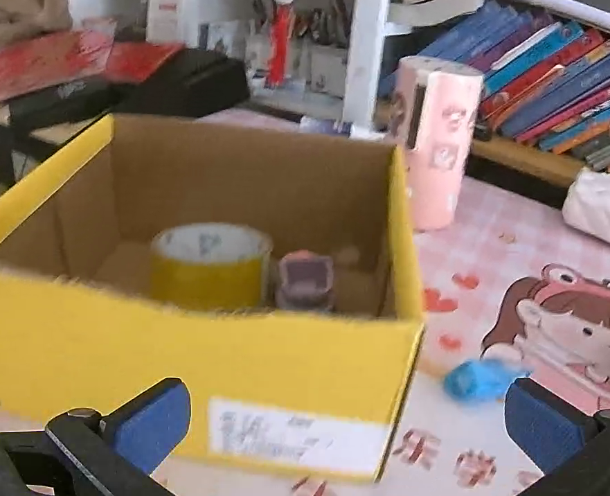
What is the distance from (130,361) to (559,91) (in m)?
0.64

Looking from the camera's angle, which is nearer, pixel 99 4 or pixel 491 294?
pixel 491 294

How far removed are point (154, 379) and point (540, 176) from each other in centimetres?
55.9

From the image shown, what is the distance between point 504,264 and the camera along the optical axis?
0.47 m

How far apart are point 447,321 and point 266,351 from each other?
0.721 ft

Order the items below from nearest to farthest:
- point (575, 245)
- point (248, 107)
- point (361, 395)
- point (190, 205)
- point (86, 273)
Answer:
1. point (361, 395)
2. point (86, 273)
3. point (190, 205)
4. point (575, 245)
5. point (248, 107)

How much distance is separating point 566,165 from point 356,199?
15.34 inches

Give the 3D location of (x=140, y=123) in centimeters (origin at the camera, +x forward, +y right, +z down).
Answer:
(39.3, -13.3, -9.9)

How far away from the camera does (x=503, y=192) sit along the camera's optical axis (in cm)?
62.1

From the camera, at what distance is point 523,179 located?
660mm

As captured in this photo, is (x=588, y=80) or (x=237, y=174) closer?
(x=237, y=174)

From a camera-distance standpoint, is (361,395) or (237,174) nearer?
(361,395)

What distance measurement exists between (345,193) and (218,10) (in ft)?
2.39

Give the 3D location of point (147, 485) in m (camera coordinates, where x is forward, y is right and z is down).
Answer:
(0.068, -0.024, 0.034)

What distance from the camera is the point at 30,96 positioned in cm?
66.8

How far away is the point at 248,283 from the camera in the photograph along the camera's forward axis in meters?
0.35

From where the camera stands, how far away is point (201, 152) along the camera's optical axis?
15.76 inches

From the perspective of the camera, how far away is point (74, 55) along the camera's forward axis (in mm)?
831

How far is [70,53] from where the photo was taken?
2.773ft

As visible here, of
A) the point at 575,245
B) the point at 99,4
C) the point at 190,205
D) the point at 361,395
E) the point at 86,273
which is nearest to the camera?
the point at 361,395

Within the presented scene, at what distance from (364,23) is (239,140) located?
1.177 feet

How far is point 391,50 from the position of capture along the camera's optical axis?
72.0cm

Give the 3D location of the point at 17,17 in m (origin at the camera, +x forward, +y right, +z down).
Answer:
(0.982, -0.676, -0.533)
